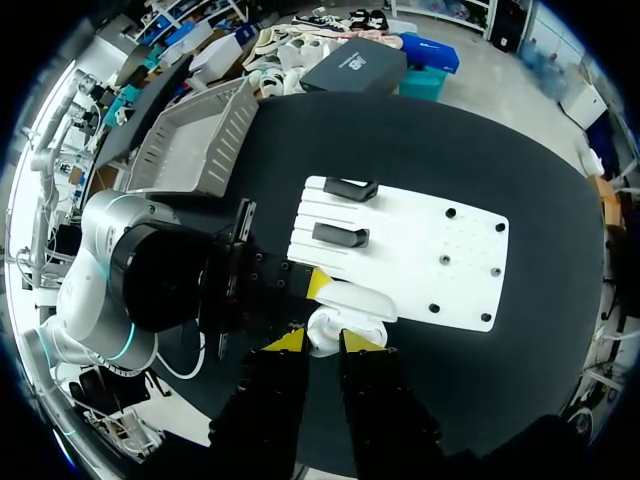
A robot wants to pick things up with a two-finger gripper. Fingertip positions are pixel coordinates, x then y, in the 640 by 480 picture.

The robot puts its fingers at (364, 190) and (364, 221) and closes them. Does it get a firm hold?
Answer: No

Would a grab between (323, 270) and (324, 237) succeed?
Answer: No

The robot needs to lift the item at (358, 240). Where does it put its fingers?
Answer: [[339, 255], [346, 221]]

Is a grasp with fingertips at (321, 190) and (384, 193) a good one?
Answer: Yes

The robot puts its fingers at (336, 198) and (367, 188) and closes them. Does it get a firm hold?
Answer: No

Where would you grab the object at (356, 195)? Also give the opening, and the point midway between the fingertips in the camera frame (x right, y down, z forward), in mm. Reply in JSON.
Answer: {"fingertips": [[348, 208], [355, 179]], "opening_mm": 42, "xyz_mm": [35, -74, 261]}

